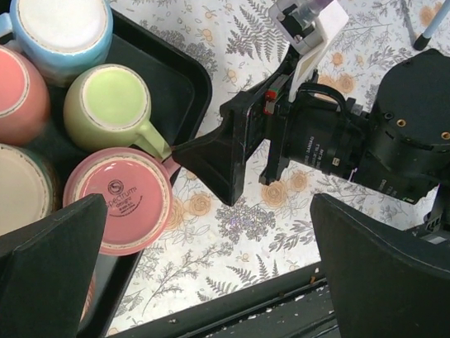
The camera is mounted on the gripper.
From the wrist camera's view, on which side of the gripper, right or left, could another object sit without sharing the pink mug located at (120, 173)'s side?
right

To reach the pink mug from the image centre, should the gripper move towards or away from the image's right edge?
away from

